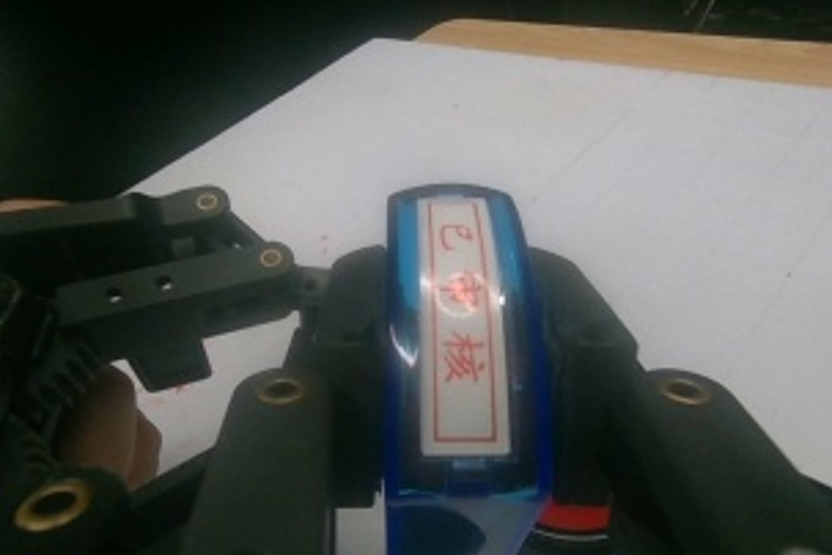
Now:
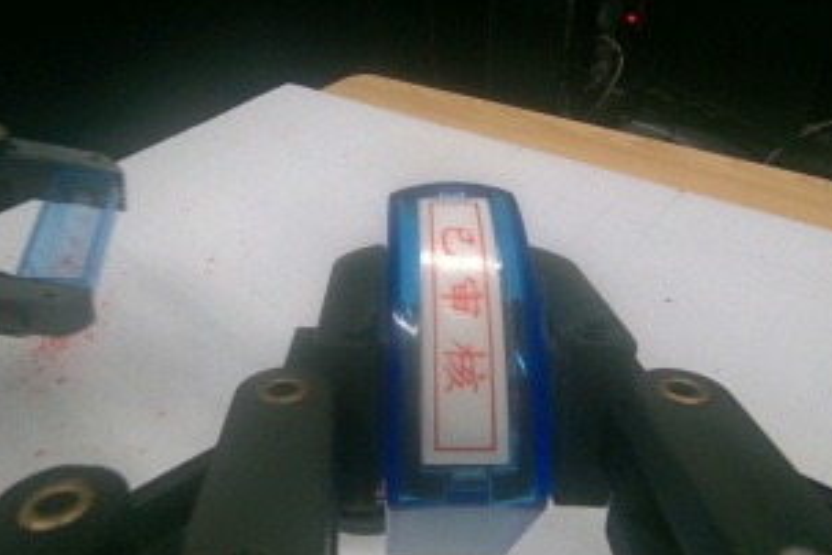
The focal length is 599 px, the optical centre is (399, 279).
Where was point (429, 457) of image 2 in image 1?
moved
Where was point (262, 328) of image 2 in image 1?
hidden
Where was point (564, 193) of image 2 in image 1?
[738, 118]
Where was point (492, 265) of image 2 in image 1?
moved
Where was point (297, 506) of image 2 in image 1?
on the gripper
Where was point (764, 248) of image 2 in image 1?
out of view
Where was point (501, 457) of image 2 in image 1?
moved
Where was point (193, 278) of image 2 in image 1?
[310, 259]
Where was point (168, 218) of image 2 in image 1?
[272, 195]
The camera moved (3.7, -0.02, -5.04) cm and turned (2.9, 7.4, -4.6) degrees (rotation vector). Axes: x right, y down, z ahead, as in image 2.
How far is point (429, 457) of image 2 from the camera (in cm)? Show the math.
Same point in image 1: it moved, so can't triangulate
Depth by eye ≈ 8.1 cm
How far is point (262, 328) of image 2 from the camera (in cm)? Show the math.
Same point in image 1: hidden, so can't triangulate
Depth by eye ≈ 31.8 cm
